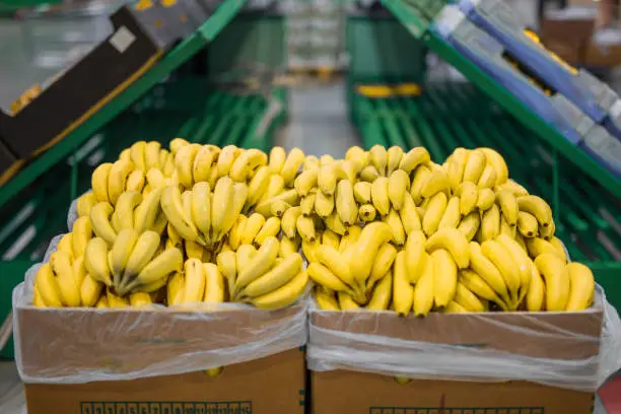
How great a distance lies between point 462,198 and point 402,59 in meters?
4.85

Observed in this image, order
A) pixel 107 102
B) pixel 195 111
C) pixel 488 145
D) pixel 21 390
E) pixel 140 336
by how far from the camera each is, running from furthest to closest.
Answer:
pixel 195 111 > pixel 488 145 > pixel 107 102 > pixel 21 390 > pixel 140 336

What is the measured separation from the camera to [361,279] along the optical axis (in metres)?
2.02

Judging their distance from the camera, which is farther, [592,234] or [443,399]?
[592,234]

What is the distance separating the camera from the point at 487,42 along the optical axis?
3365 mm

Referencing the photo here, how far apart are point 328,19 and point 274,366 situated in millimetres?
10172

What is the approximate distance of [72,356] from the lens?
79.1 inches

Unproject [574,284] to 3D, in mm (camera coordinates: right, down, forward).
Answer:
(847, 249, 2068)

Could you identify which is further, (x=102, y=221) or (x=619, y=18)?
(x=619, y=18)

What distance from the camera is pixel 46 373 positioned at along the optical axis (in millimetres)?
2033

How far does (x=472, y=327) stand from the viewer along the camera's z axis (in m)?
1.96

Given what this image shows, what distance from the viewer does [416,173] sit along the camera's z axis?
2492mm

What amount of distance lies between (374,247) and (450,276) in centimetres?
25

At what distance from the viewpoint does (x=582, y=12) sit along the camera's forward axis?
7.35 meters

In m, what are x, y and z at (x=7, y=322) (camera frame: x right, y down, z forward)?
(-1.23, 0.47, 2.63)

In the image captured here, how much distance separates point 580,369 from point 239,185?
132 cm

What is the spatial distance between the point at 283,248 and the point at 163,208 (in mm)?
432

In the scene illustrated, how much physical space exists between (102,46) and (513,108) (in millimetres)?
2141

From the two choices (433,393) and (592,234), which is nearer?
(433,393)

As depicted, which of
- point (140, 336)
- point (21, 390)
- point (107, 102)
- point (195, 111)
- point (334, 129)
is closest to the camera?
point (140, 336)

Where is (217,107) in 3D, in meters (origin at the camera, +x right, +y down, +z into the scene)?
(-0.86, -0.92, 5.96)

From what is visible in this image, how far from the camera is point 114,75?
338cm

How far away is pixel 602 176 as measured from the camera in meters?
3.18
